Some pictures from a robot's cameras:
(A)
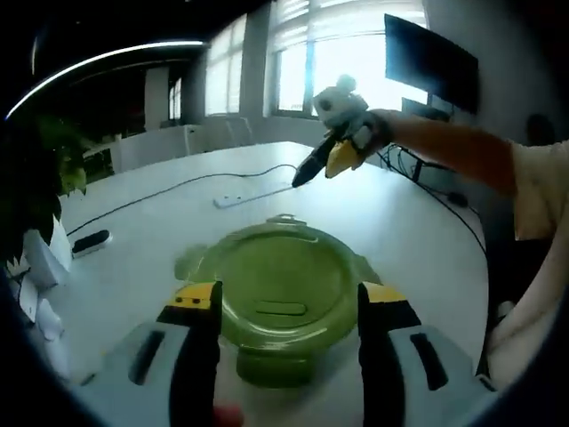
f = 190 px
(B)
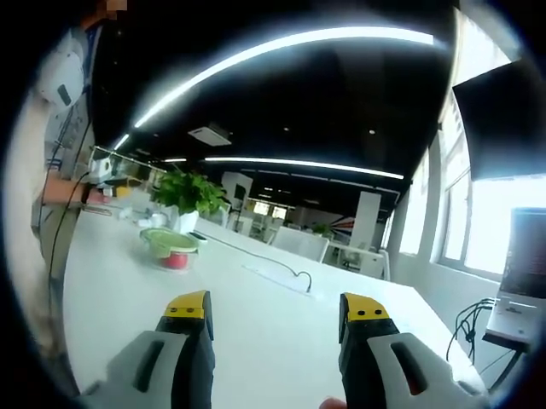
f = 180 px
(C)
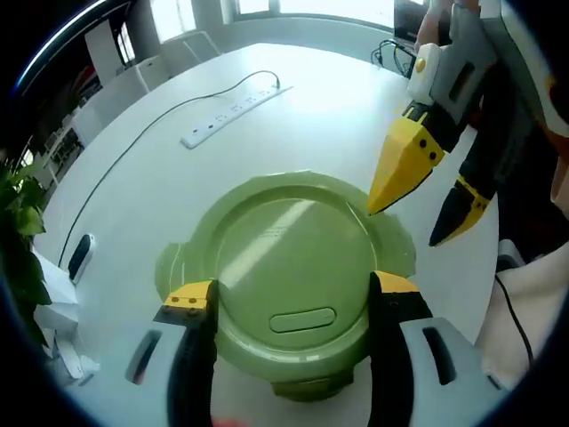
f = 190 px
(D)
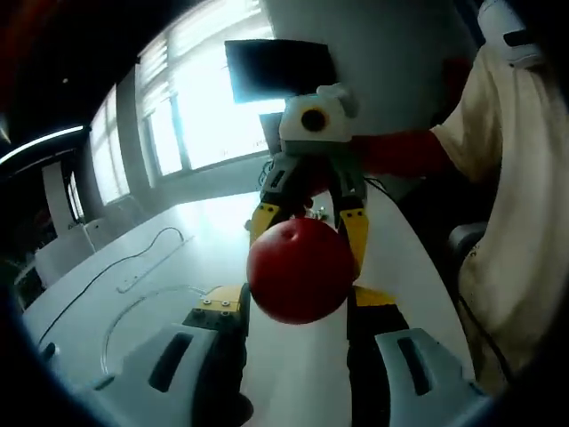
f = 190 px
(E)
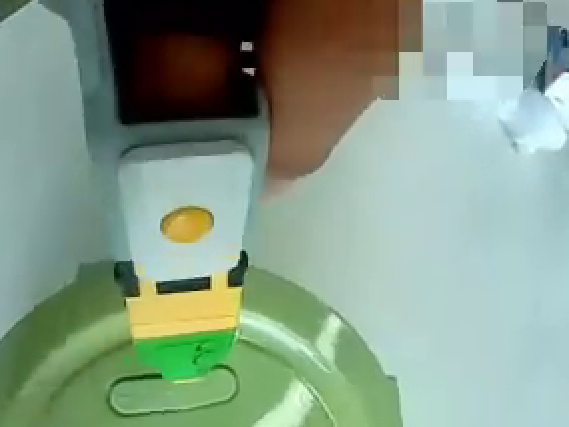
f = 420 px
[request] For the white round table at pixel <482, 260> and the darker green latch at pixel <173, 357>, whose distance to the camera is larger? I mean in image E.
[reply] The white round table is more distant.
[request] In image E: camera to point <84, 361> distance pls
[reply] It's 12.1 cm away.
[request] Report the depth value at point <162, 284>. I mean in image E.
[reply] 8.1 cm or so.
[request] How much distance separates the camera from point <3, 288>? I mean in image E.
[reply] About 17.9 cm.
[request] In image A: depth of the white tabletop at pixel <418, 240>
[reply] 32.7 cm from the camera.
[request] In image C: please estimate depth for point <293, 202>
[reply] I'd estimate 15.3 cm.
